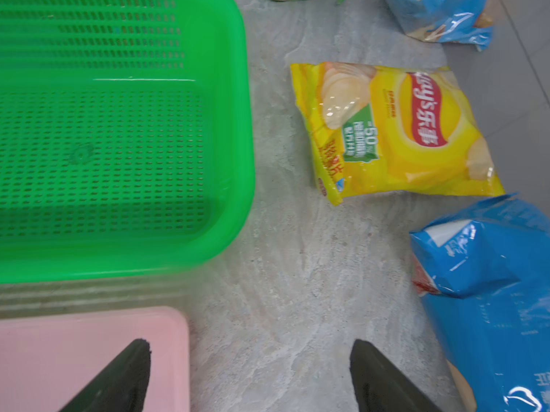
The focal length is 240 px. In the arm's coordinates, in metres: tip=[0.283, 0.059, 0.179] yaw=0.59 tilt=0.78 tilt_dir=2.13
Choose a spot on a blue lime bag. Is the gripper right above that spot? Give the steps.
Blue lime bag: at (436, 8)
Spot straight below the gripper: (245, 316)
Gap right in the image ≈ 0.224 m
Gap up in the image ≈ 0.331 m
Image right, in the arm's axes = (cos(yaw), sin(yaw)) = (cos(0.59), sin(0.59)) = (0.831, 0.556)
Image up, in the arm's axes = (-sin(yaw), cos(yaw)) = (-0.556, 0.831)
Move = gap right × image right + gap up × image up = 0.224 × (0.831, 0.556) + 0.331 × (-0.556, 0.831) = (0.002, 0.400) m
Target = tip + move = (0.283, 0.059) + (0.002, 0.400) = (0.285, 0.459) m
Distance to move = √(0.002² + 0.400²) = 0.400 m
Lined up (within 0.02 m)? 0.400 ≥ 0.02, so no
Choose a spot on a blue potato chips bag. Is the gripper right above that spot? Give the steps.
Blue potato chips bag: at (491, 276)
Spot straight below the gripper: (245, 316)
Gap right in the image ≈ 0.205 m
Gap up in the image ≈ 0.037 m
Image right, in the arm's axes = (cos(yaw), sin(yaw)) = (cos(0.59), sin(0.59)) = (0.831, 0.556)
Image up, in the arm's axes = (-sin(yaw), cos(yaw)) = (-0.556, 0.831)
Move = gap right × image right + gap up × image up = 0.205 × (0.831, 0.556) + 0.037 × (-0.556, 0.831) = (0.150, 0.145) m
Target = tip + move = (0.283, 0.059) + (0.150, 0.145) = (0.433, 0.204) m
Distance to move = √(0.150² + 0.145²) = 0.209 m
Lined up (within 0.02 m)? 0.209 ≥ 0.02, so no
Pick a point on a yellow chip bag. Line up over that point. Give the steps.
Yellow chip bag: at (395, 135)
Spot straight below the gripper: (245, 316)
Gap right in the image ≈ 0.148 m
Gap up in the image ≈ 0.165 m
Image right, in the arm's axes = (cos(yaw), sin(yaw)) = (cos(0.59), sin(0.59)) = (0.831, 0.556)
Image up, in the arm's axes = (-sin(yaw), cos(yaw)) = (-0.556, 0.831)
Move = gap right × image right + gap up × image up = 0.148 × (0.831, 0.556) + 0.165 × (-0.556, 0.831) = (0.031, 0.219) m
Target = tip + move = (0.283, 0.059) + (0.031, 0.219) = (0.314, 0.278) m
Distance to move = √(0.031² + 0.219²) = 0.221 m
Lined up before moving (within 0.02 m)? 0.221 ≥ 0.02, so no
